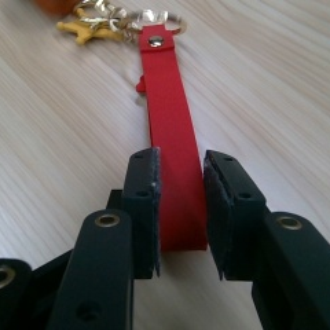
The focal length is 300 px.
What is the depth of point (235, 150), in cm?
12.8
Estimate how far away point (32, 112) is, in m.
0.131
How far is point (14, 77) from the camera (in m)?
0.138
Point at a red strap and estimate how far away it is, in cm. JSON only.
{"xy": [178, 158], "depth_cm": 9.9}
